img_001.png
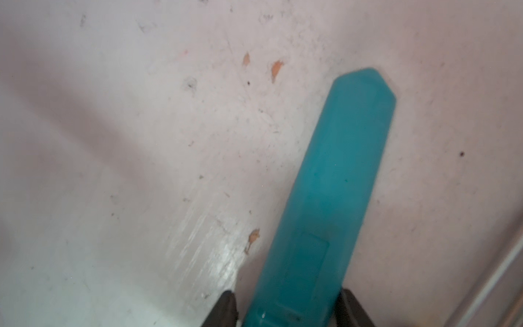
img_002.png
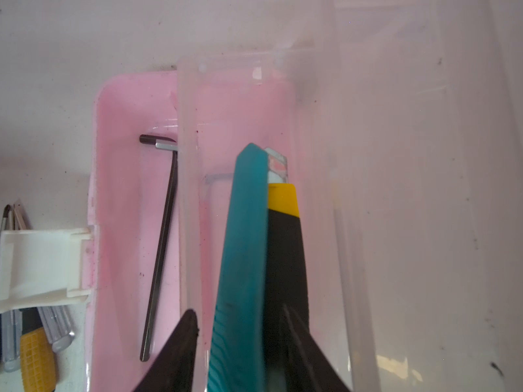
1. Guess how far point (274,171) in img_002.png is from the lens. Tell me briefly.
Close to 13.4 cm.
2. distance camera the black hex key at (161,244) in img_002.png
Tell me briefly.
Approximately 20.6 cm.
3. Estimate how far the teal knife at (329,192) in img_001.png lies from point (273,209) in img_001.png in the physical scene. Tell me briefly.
About 2.5 cm, straight-line.
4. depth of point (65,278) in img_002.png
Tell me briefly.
Estimated at 14.0 cm.
